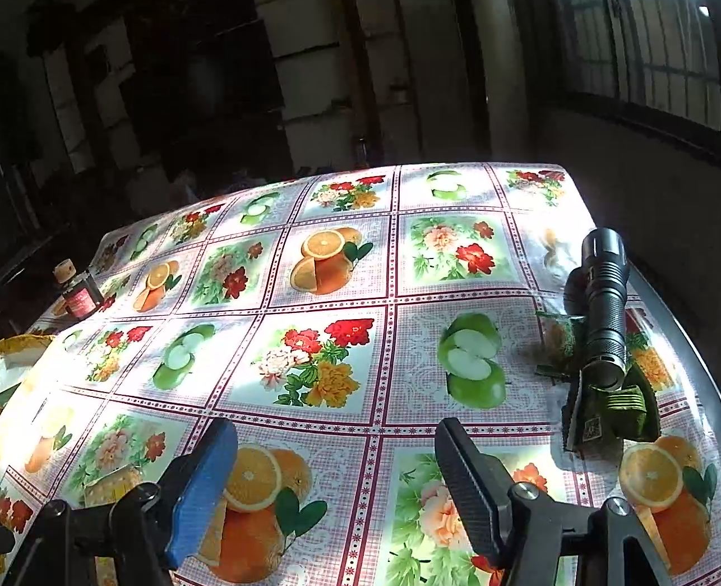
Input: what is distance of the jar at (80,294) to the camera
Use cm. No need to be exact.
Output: I'd estimate 38 centimeters.
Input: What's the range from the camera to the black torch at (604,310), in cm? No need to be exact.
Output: I'd say 20 centimeters.
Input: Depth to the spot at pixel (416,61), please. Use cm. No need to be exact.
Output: 171 centimeters or so.
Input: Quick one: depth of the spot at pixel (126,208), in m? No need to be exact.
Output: 2.42 meters.
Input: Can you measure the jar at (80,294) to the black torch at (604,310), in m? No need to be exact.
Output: My estimate is 0.60 meters.
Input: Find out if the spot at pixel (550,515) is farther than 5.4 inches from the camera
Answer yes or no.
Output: no
